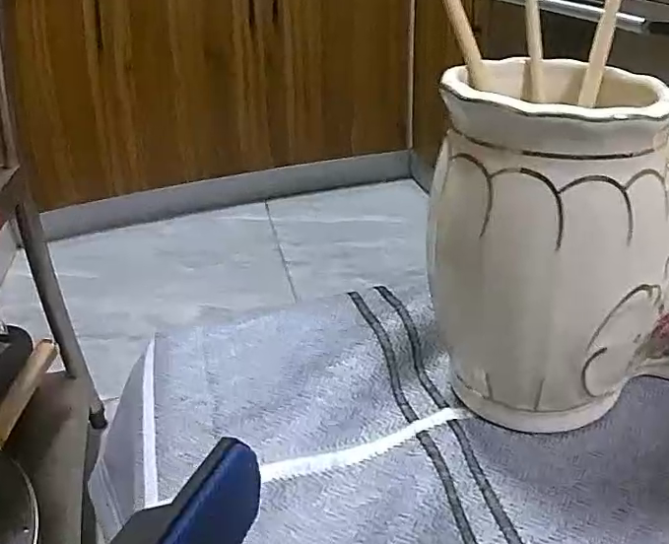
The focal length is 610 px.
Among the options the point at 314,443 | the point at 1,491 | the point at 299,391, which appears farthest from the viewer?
the point at 1,491

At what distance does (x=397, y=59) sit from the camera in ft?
5.233

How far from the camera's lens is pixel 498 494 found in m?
0.203

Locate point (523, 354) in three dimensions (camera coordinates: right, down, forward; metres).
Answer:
(0.065, 0.029, 0.202)

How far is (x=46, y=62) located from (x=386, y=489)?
1.528m

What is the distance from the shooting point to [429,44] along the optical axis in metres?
1.460

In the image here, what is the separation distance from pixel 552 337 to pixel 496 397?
0.045 meters

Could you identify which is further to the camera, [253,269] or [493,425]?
[253,269]

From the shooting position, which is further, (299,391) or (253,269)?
(253,269)

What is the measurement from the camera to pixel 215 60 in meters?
1.485

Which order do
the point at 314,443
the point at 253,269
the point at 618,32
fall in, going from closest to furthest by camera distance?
the point at 314,443, the point at 618,32, the point at 253,269

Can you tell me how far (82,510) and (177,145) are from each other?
1.075 metres

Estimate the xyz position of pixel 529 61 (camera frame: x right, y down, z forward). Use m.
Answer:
(0.075, -0.085, 0.223)

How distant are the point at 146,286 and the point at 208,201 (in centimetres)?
38.3

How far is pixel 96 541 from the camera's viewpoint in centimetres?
71.1

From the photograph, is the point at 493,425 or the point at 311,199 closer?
the point at 493,425

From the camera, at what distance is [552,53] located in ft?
3.012

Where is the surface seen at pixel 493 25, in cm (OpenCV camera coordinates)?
(29.4, -49.3, 110.4)

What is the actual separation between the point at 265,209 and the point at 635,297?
1526mm

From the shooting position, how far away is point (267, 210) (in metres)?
1.658

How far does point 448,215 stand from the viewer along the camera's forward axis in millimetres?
203

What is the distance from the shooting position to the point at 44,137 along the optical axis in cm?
146.8

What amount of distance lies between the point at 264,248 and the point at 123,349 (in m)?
0.455
